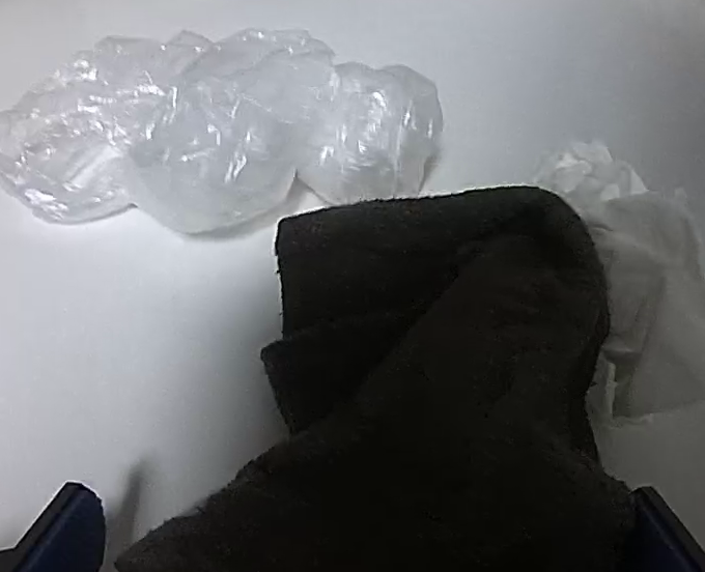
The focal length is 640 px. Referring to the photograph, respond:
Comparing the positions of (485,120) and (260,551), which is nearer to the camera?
(260,551)

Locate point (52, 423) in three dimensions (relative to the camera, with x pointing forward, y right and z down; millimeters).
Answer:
(139, -73, 33)

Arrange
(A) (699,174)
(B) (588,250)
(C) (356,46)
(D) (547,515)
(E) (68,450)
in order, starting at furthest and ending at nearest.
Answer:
(C) (356,46), (A) (699,174), (E) (68,450), (B) (588,250), (D) (547,515)

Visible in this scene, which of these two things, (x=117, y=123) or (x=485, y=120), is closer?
(x=117, y=123)

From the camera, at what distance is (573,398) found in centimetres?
10.6

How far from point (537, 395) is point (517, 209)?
0.037 m

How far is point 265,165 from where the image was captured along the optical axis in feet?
0.494

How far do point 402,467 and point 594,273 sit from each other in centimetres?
5.1

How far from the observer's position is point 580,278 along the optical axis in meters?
0.111

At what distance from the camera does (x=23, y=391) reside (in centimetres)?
14.4

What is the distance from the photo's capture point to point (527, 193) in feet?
0.391

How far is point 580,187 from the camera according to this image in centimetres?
12.6

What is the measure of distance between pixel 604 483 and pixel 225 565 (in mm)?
64

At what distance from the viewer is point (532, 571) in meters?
0.090

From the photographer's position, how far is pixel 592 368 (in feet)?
0.358

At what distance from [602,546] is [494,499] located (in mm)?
21

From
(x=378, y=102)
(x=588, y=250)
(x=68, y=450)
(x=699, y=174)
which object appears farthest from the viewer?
(x=699, y=174)

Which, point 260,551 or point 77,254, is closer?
point 260,551

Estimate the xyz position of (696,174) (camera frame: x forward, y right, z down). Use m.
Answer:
(0.191, 0.116, -0.039)

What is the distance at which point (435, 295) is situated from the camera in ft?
0.390

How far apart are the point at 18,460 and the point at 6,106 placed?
15.5 centimetres

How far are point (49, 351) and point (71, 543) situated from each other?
7.0cm

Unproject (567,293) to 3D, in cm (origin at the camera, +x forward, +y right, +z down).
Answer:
(10.9, 3.8, 0.1)
